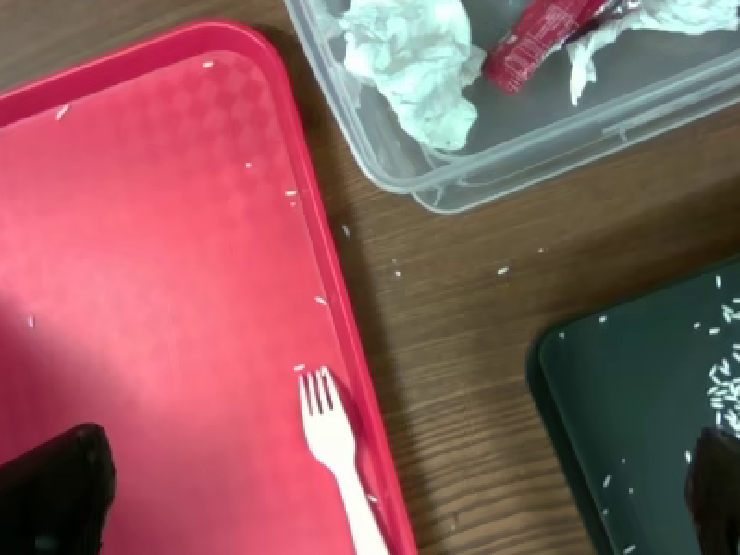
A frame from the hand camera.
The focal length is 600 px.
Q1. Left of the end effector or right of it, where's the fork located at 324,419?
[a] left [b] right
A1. [a] left

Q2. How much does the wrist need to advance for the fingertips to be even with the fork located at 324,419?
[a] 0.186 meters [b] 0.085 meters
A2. [a] 0.186 meters

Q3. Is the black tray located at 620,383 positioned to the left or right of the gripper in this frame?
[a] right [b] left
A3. [a] right

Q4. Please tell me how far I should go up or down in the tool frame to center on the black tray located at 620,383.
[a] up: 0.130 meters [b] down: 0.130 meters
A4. [b] down: 0.130 meters

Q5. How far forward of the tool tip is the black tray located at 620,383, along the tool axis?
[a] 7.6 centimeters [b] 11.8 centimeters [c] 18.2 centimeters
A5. [c] 18.2 centimeters

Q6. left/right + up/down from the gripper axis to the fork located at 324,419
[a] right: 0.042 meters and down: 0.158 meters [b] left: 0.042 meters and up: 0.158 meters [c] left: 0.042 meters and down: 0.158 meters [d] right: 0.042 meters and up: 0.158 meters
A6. [c] left: 0.042 meters and down: 0.158 meters

